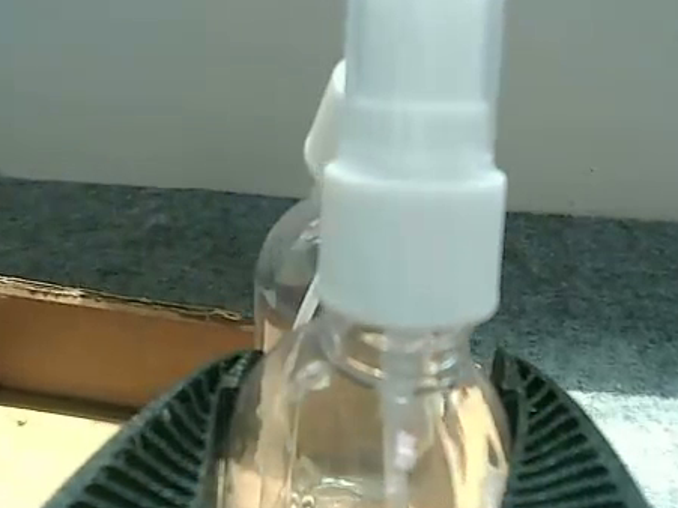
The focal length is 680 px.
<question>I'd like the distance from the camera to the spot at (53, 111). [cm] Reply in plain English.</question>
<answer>About 30.7 centimeters from the camera.</answer>
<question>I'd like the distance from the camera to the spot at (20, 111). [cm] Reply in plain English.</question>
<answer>About 30.8 centimeters from the camera.</answer>
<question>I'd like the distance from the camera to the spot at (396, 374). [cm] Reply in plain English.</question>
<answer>About 9.6 centimeters from the camera.</answer>
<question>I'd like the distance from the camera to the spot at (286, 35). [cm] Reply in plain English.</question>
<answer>About 27.9 centimeters from the camera.</answer>
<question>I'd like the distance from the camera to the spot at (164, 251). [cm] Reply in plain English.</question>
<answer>About 28.0 centimeters from the camera.</answer>
